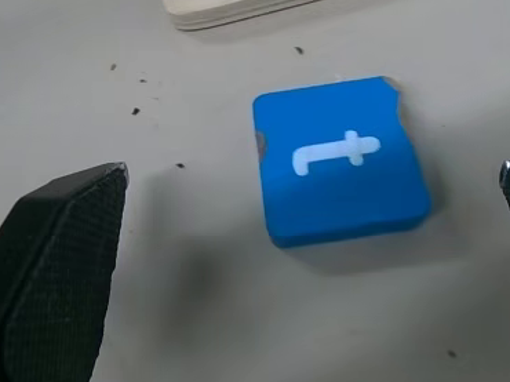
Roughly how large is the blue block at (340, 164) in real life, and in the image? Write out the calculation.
Physical span: about 3.5 cm
Edge pixels: (329, 84), (352, 238)
Span in pixels = sqrt((352 - 329)^2 + (238 - 84)^2) = 156 px
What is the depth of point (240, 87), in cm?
13.8
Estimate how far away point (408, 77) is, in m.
0.133
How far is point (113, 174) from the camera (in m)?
0.094
